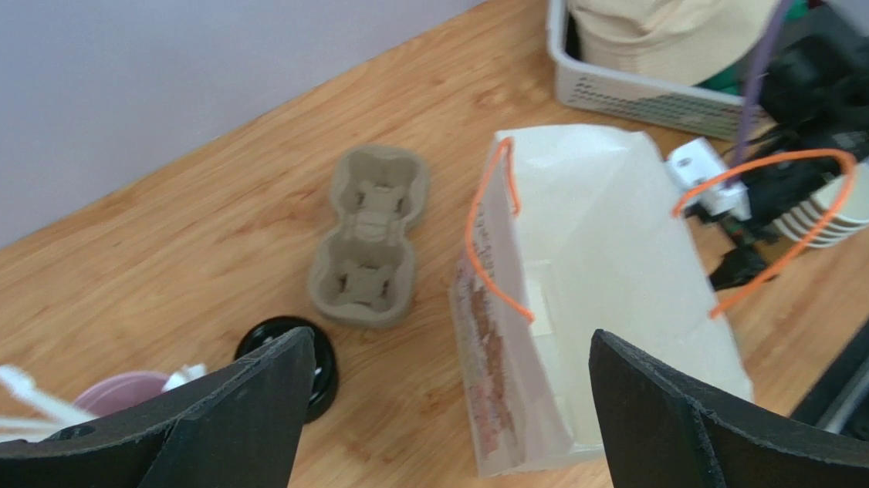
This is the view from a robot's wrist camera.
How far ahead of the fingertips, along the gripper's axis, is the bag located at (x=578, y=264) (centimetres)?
Around 24.9 cm.
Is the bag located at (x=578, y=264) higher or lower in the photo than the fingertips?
Higher.
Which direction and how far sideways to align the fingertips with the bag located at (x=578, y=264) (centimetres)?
12.1 cm to the right.
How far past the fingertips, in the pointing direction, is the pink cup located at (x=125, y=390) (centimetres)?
Around 9.3 cm.
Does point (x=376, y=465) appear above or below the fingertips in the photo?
Below.
